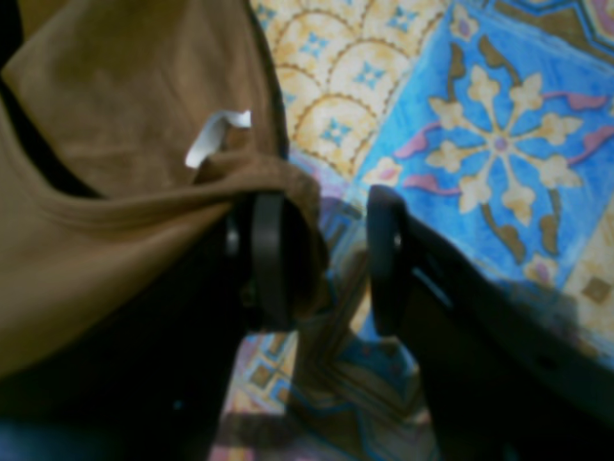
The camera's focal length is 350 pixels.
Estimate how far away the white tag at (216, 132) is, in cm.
13.6
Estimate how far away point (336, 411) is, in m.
0.132
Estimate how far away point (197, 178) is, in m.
0.131
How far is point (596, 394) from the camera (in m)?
0.049
